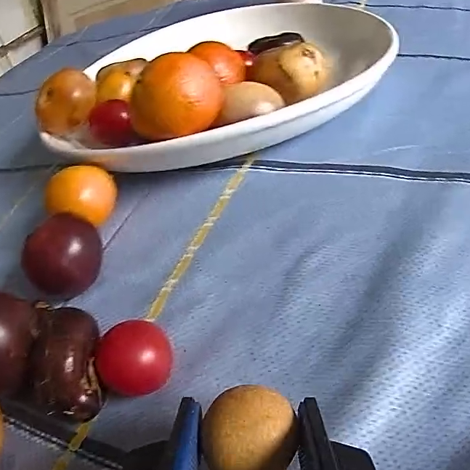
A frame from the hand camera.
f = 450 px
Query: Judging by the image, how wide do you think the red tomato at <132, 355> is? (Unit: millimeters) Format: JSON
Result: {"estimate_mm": 27}
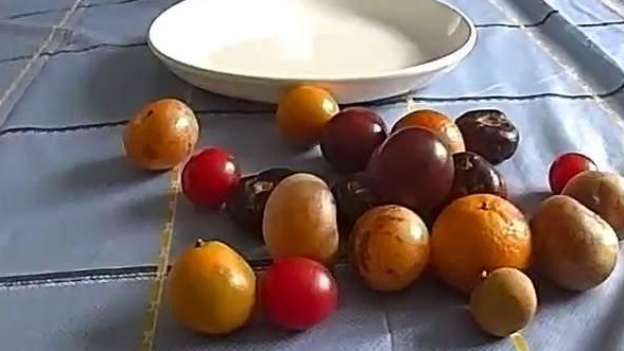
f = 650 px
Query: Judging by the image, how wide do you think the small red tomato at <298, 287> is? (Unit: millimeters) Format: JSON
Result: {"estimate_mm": 32}
